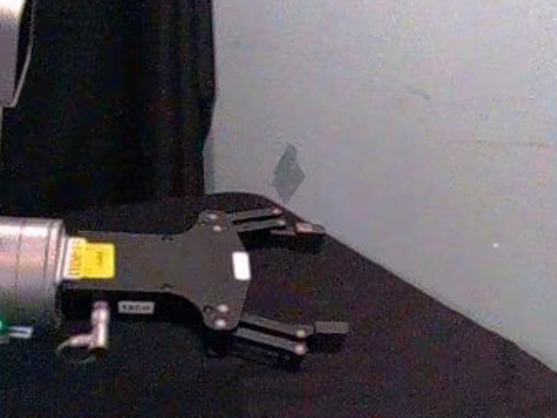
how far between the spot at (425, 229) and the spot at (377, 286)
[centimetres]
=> around 7.2 cm
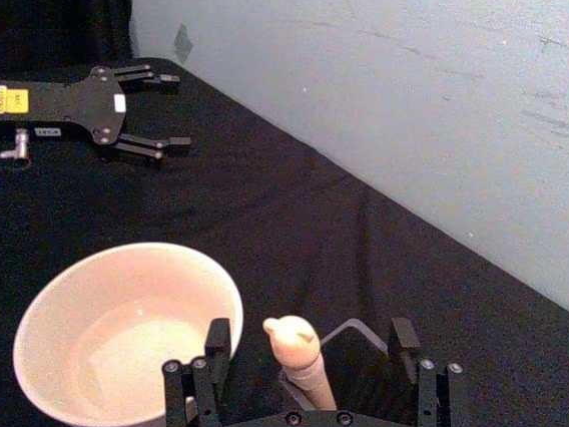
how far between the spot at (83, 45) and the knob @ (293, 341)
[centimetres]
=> around 94.9 cm
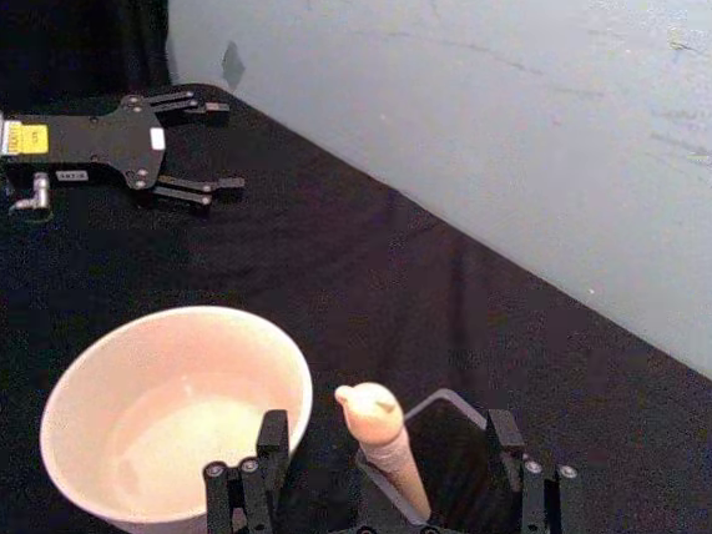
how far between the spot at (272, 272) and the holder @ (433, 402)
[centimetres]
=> around 27.9 cm
